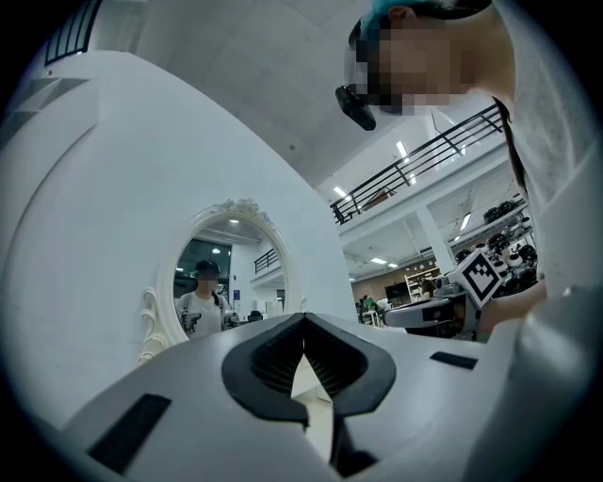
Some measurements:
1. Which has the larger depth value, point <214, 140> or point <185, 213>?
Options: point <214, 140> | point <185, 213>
point <214, 140>
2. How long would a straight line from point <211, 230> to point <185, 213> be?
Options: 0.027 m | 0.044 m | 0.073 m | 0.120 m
0.120 m
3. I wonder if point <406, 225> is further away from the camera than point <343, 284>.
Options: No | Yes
Yes
